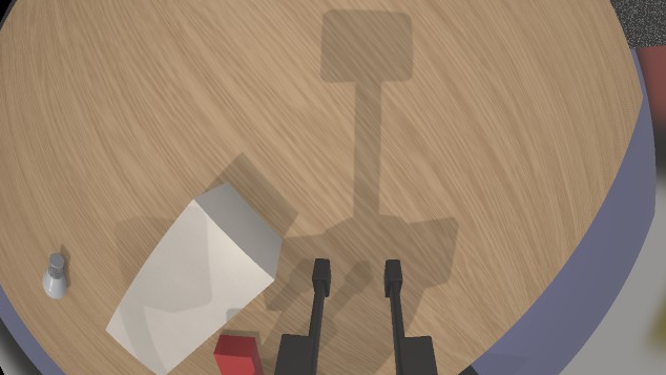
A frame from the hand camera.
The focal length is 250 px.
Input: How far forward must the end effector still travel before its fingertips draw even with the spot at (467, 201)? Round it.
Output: ~4 cm.
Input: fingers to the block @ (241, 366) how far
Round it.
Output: ~11 cm.
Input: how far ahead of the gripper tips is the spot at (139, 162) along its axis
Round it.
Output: ~1 cm.
